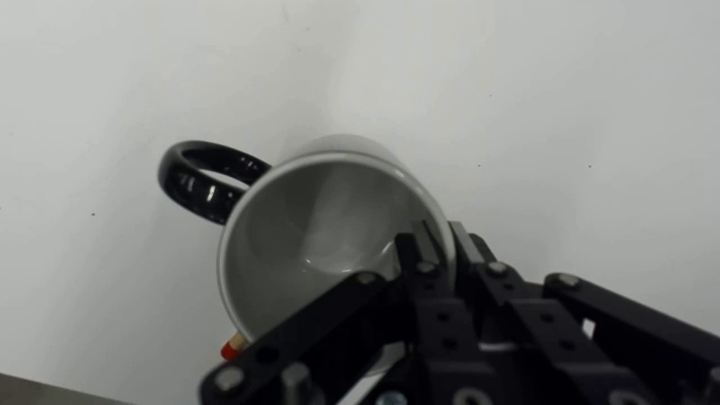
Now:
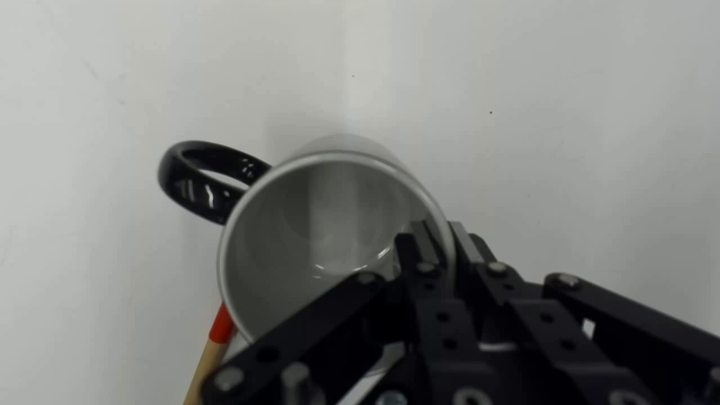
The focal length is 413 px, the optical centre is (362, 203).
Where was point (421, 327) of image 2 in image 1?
on the gripper
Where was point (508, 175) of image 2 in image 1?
[586, 225]
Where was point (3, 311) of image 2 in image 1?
[129, 188]
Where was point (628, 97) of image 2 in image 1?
[705, 193]
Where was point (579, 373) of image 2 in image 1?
on the gripper
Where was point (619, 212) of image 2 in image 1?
[666, 290]
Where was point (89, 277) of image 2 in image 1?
hidden
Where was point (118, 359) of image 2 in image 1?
[203, 267]
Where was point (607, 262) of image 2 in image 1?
hidden
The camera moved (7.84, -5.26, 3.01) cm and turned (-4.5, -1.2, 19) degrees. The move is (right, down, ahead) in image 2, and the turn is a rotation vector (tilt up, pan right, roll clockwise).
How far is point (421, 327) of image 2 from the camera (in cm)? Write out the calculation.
Match in image 1: it moves with the camera, so can't triangulate
Depth by eye ≈ 9.6 cm
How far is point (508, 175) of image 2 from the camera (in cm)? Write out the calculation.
Match in image 1: (586, 225)
Lens distortion: small
Without the rotation = (586, 225) rotated by (4.5, 1.2, -19) degrees = (588, 116)
Disparity in x = 588 − 508 = 80 px
Pixels from centre = 588 − 362 = 226 px
Depth = (focal length × move right − pixels from centre × move ahead) ÷ disparity = (413 × 7.84 − 226 × 3.01) ÷ 80 = (3237.92 − 680.26) ÷ 80 = 2557.66 ÷ 80 = 32.0 cm
